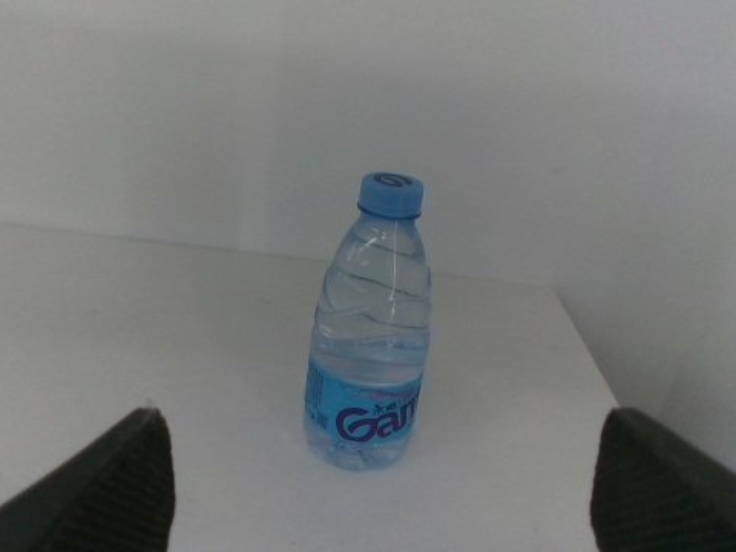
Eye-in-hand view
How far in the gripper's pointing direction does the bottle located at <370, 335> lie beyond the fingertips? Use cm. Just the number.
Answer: 22.3
